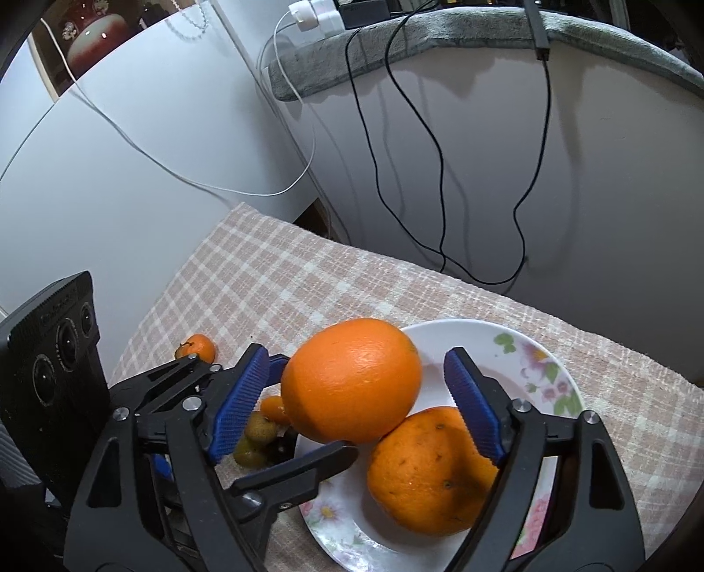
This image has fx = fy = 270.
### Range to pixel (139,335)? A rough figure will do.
About 345 millimetres

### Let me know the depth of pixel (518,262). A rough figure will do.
About 379 millimetres

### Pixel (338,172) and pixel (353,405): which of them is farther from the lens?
Pixel (338,172)

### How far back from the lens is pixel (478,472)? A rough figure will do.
About 85 millimetres

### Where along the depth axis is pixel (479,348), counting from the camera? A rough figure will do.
About 153 millimetres

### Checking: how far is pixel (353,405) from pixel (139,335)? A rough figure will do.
About 438 millimetres

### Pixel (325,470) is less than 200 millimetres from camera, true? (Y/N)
Y

